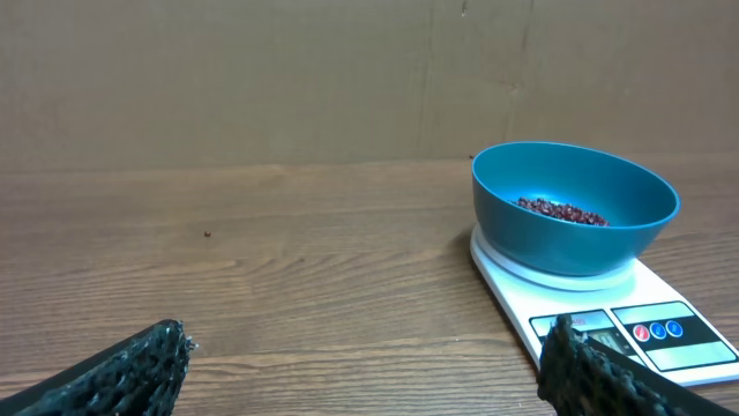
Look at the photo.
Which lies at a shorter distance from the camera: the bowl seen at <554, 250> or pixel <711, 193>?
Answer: Should be the bowl seen at <554, 250>.
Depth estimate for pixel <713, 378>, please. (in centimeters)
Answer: Roughly 26.1 cm.
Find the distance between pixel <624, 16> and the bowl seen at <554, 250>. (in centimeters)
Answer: Best guess: 47.3 cm.
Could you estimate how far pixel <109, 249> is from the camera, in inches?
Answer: It's about 15.8 in away.
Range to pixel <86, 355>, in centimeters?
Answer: Somewhere near 28.5 cm.
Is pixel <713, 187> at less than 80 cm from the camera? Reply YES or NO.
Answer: YES
